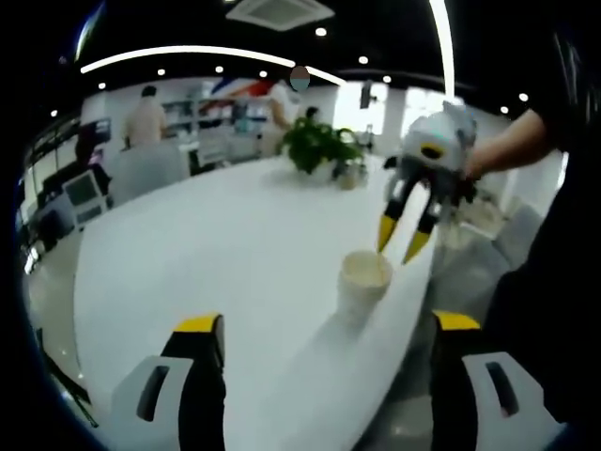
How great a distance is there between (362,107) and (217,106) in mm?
3999

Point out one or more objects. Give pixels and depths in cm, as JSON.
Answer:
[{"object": "white worktop", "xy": [235, 254], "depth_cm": 42.9}, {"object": "potted plant", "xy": [320, 148], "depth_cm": 78.0}]

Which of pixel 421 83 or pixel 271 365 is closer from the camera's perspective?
pixel 271 365

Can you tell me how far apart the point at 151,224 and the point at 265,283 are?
19.70 inches

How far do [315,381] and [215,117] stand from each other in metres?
5.441

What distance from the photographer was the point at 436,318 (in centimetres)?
9.2

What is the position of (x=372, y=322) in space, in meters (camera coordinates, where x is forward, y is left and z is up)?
(0.308, -0.087, -0.156)

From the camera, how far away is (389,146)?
464.6 cm

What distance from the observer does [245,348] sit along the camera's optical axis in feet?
0.803

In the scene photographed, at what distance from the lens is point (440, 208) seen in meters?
0.214

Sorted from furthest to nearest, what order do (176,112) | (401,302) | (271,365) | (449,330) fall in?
(176,112) → (401,302) → (271,365) → (449,330)

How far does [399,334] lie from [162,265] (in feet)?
1.692

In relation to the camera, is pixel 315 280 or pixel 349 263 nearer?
pixel 349 263

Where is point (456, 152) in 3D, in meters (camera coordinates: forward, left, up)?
(0.159, -0.139, 0.080)

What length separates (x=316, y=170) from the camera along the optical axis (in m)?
0.866

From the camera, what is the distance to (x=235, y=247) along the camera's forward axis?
451 millimetres

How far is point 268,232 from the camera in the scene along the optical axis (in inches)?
20.59

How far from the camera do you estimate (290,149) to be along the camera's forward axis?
85.5 cm
